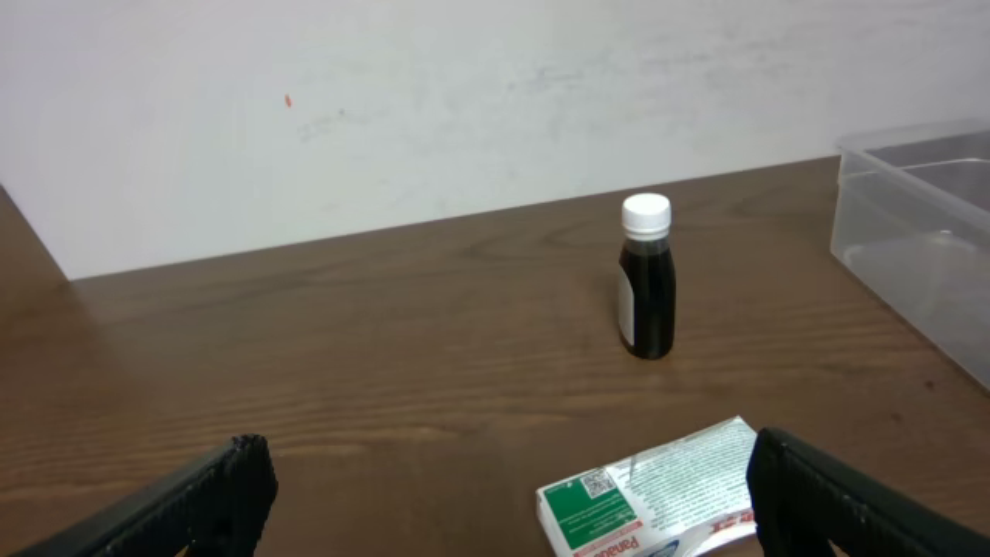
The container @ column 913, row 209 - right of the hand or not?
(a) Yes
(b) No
a
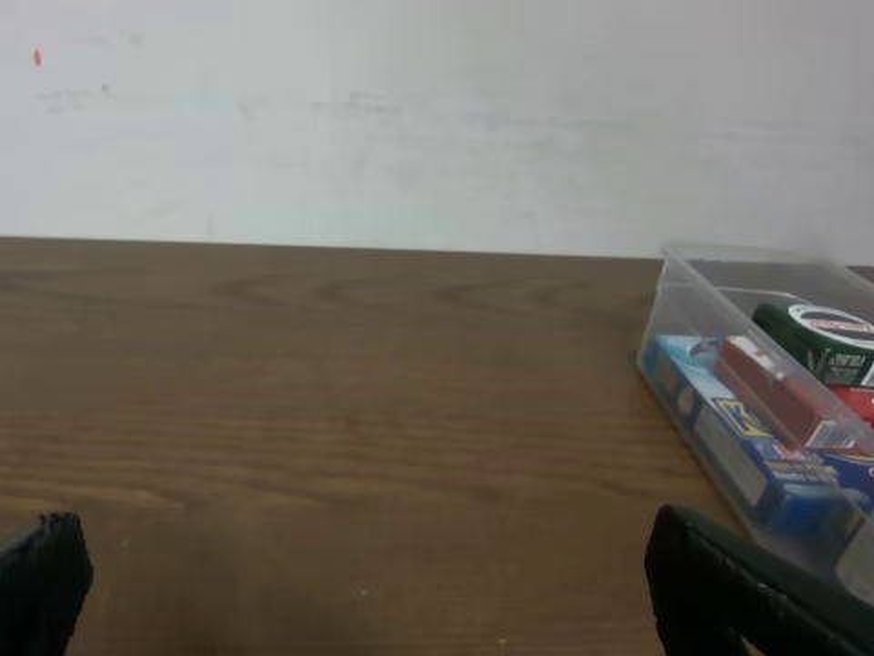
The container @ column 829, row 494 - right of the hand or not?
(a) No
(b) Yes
b
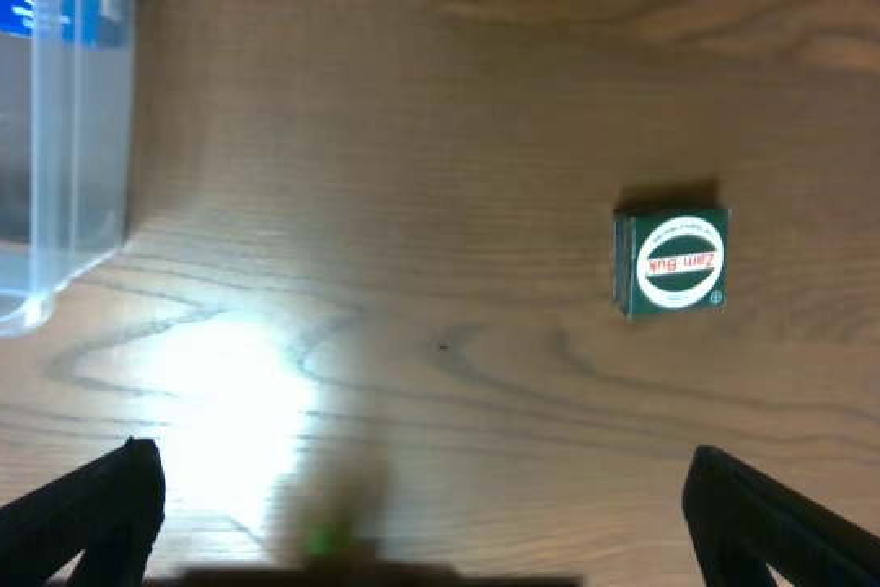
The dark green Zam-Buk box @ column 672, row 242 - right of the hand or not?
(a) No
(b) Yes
b
